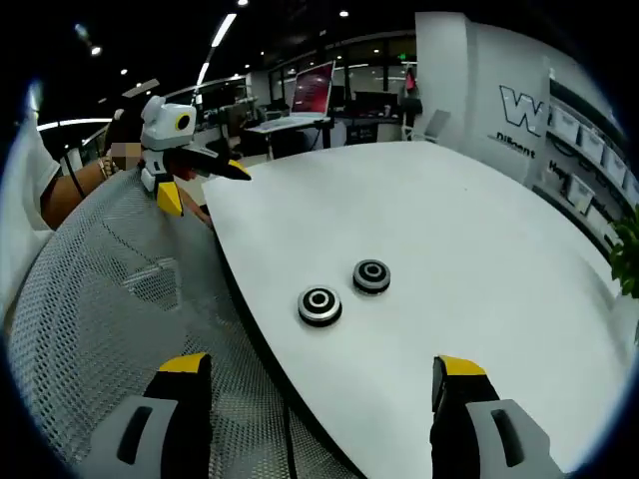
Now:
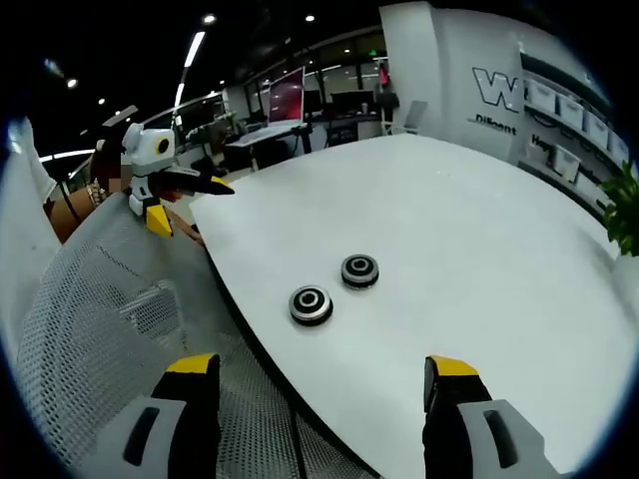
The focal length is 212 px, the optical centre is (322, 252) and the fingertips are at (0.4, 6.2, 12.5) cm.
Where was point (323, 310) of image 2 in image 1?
[332, 313]
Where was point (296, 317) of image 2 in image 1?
[303, 317]
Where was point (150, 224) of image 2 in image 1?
[160, 200]
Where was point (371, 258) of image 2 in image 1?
[384, 265]
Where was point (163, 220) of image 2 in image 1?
[174, 197]
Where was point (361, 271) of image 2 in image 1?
[374, 277]
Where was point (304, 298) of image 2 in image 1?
[314, 298]
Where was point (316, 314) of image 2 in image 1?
[324, 316]
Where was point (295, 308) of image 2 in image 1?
[303, 307]
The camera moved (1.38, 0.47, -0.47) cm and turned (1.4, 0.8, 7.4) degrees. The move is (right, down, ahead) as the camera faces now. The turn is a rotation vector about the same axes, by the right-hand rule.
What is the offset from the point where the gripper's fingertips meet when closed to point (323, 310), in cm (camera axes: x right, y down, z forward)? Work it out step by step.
In image 1: (332, 313)
Lens distortion: too large to triangulate
Estimated depth ~ 19.7 cm
Right of the camera ~ 0.0 cm
Down from the camera ~ 5.6 cm
From the fingertips = (right, down, depth) - fingertips = (0.0, 5.6, 19.7) - (0.4, 6.2, 12.5) = (-0.4, -0.6, 7.2) cm
Between the fingers? no
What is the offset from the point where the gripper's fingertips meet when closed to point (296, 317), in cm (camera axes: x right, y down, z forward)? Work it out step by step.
In image 1: (303, 317)
Lens distortion: too large to triangulate
Estimated depth ~ 20.0 cm
Right of the camera ~ -2.6 cm
Down from the camera ~ 6.4 cm
From the fingertips = (right, down, depth) - fingertips = (-2.6, 6.4, 20.0) - (0.4, 6.2, 12.5) = (-3.0, 0.2, 7.5) cm
Between the fingers? no
